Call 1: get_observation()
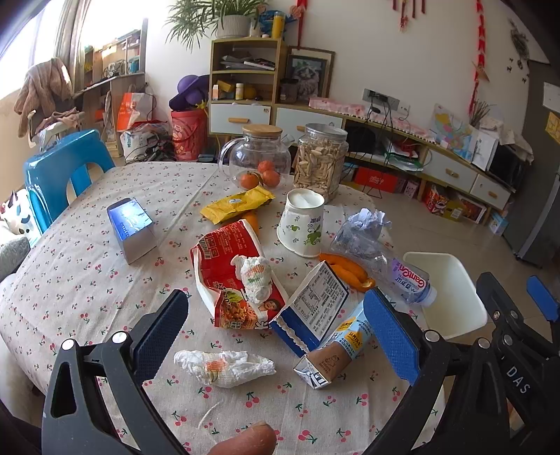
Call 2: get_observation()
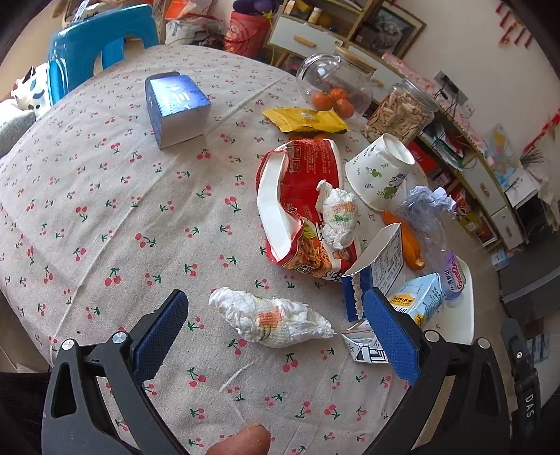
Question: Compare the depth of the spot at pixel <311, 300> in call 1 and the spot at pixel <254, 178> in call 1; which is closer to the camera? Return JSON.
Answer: {"answer": "spot at pixel <311, 300> in call 1"}

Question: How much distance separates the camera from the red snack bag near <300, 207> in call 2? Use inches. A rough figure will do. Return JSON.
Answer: {"answer_in": 7}

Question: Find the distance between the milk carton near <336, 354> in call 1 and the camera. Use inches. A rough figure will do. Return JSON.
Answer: {"answer_in": 6}

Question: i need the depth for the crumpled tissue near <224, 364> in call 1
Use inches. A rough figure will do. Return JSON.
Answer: {"answer_in": 6}

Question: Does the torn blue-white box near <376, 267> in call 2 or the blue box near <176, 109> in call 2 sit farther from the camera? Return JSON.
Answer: {"answer": "blue box"}

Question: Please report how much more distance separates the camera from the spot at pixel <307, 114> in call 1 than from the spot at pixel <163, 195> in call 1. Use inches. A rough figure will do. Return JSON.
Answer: {"answer_in": 25}

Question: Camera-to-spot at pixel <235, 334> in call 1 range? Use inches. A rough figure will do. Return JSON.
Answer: {"answer_in": 8}

